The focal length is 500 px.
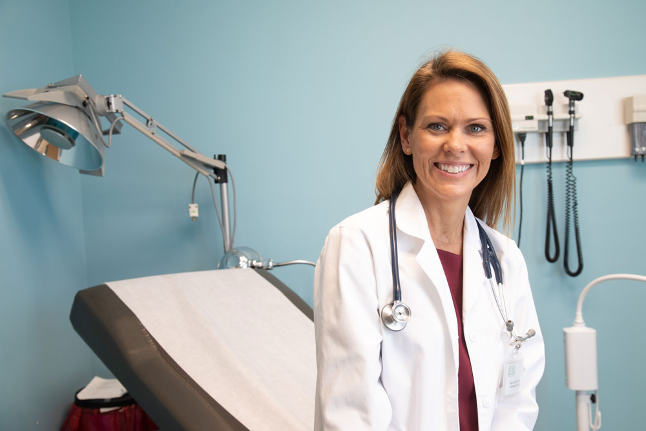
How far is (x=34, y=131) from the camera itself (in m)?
1.79

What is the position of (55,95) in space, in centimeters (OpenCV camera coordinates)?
(-87, -39, 162)

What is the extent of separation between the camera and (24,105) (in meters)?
1.69

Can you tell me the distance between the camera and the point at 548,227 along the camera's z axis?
7.07 ft

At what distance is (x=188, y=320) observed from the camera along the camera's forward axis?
5.27ft

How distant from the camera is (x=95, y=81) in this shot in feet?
7.84

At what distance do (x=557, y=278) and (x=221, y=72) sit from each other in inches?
70.5

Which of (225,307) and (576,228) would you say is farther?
(576,228)

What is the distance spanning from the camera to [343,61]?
2303 mm

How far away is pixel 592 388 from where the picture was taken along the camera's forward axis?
4.38 feet

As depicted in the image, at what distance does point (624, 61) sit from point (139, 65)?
2.18 m

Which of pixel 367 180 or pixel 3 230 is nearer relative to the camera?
pixel 3 230

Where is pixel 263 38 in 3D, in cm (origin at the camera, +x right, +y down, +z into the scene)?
(-28, -83, 234)

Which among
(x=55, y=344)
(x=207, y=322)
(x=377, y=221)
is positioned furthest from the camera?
(x=55, y=344)

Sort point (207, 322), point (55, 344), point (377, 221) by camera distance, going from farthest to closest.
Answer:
point (55, 344) → point (207, 322) → point (377, 221)

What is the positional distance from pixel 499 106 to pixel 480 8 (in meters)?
1.43

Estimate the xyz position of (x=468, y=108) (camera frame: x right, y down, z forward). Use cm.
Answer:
(29, -22, 100)

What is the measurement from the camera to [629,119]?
2.10 m

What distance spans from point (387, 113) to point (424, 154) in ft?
4.33

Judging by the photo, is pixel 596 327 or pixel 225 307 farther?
pixel 596 327

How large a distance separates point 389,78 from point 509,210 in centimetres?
126

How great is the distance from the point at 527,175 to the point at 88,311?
181 centimetres

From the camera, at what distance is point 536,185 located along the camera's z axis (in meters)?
2.20
